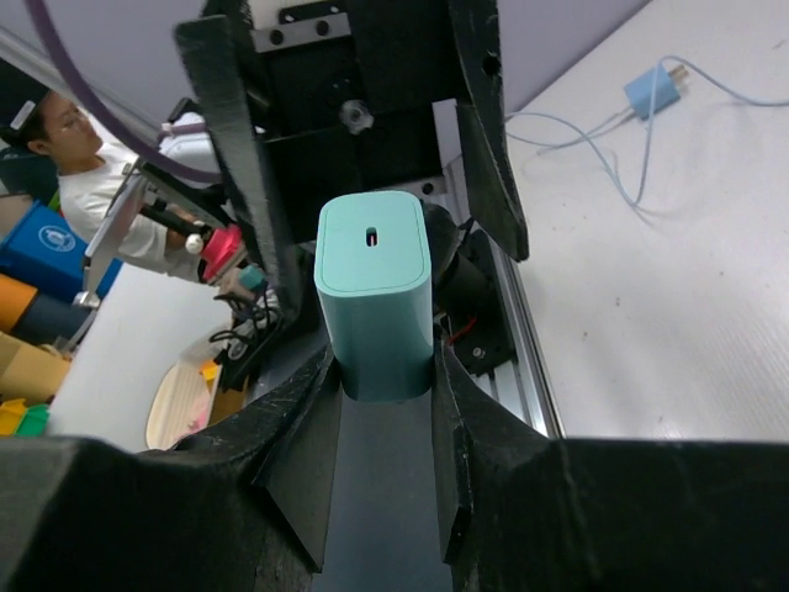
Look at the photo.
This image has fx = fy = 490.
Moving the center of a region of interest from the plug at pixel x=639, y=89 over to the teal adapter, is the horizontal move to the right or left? left
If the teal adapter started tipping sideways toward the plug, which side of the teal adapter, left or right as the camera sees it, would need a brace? right
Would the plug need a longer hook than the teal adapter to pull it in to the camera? yes
